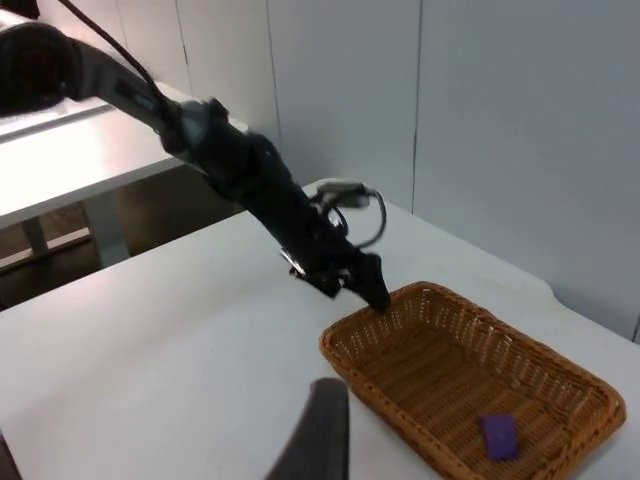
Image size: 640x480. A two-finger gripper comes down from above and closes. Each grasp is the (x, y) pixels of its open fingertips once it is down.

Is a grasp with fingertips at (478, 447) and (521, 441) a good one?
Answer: Yes

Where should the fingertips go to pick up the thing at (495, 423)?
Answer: [[473, 442], [522, 438]]

